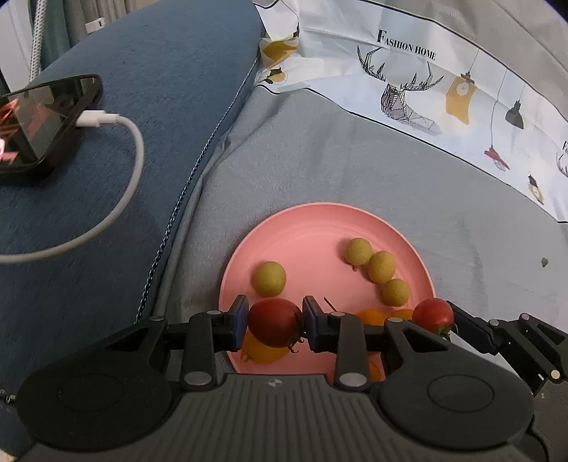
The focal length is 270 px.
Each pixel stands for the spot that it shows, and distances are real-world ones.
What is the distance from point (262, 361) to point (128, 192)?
0.150m

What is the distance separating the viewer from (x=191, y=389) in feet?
0.181

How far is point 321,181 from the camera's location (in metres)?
0.296

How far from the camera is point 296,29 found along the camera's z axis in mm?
337

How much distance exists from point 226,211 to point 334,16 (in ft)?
1.413

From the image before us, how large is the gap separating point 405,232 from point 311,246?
0.406ft

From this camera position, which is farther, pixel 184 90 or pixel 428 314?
pixel 184 90

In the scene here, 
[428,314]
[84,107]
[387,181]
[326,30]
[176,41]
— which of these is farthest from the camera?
[326,30]

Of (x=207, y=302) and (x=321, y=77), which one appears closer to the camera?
(x=207, y=302)

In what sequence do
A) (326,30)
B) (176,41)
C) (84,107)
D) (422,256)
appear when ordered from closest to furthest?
(84,107) → (176,41) → (422,256) → (326,30)

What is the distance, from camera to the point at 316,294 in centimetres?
22.9

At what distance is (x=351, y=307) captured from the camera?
0.227 meters

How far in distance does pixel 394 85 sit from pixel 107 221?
519 mm

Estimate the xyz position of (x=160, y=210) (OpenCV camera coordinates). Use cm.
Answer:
(-9.0, -2.1, 18.9)

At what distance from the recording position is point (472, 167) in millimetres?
355

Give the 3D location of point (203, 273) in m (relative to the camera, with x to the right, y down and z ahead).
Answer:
(-0.059, 0.028, 0.206)

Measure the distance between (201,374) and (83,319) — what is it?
0.100 meters

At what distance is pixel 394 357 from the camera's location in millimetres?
73

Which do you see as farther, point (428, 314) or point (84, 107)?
point (428, 314)

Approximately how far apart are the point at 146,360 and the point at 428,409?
7.5cm

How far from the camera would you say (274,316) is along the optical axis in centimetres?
13.3

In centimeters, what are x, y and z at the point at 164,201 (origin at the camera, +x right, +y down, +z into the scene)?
(-8.9, -2.8, 19.3)

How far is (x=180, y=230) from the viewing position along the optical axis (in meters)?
0.223
